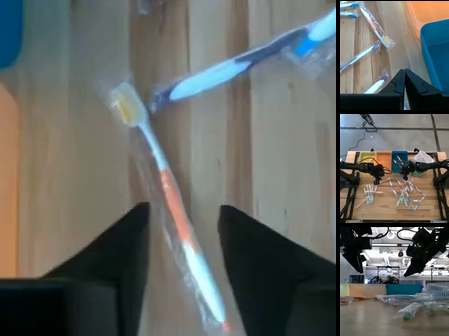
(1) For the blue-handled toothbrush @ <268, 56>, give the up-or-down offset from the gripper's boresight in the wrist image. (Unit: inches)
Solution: up: 2.3 inches
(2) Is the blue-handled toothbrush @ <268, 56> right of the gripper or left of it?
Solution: right
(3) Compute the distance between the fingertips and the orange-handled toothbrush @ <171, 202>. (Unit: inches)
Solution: 4.2 inches
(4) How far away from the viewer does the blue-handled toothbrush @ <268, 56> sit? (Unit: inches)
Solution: 8.8 inches
